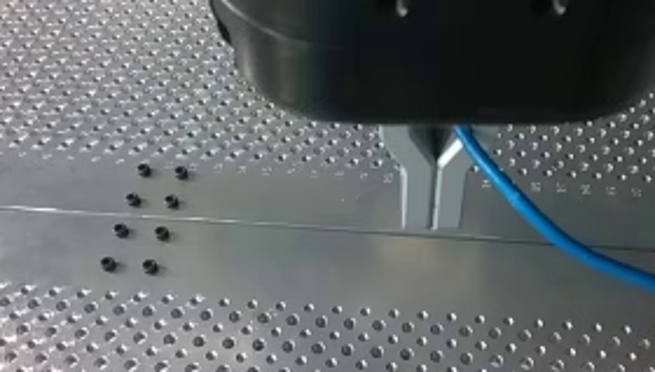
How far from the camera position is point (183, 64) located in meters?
0.672

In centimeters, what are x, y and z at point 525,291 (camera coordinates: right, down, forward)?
(14.2, 7.6, 50.3)

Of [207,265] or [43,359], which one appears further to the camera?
[207,265]

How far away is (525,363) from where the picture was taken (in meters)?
0.471

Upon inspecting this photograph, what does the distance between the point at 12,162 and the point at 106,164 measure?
75 millimetres

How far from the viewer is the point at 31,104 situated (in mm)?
644

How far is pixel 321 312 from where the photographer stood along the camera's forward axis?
0.499 metres

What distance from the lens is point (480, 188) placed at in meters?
0.565

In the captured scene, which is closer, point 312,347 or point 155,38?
point 312,347

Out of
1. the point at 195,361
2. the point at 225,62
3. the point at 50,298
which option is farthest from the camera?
the point at 225,62

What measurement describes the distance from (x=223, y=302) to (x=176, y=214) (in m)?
0.090

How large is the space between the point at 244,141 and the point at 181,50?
0.455ft

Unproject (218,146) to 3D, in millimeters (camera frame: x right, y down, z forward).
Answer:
(-91, -33, 604)

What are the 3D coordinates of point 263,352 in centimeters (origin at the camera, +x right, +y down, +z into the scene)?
(-4.3, 11.1, 48.2)

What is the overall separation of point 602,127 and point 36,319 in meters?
0.470

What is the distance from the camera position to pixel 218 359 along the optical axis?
480 millimetres

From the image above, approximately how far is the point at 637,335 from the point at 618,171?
0.494 feet

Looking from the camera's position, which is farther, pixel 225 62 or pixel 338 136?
pixel 225 62

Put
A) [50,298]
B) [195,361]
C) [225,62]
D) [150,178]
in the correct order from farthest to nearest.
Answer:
[225,62] > [150,178] > [50,298] > [195,361]

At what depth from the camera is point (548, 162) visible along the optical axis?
1.900 feet

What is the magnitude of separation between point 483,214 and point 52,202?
0.335 metres

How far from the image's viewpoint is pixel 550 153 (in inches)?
23.04

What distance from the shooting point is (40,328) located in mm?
501
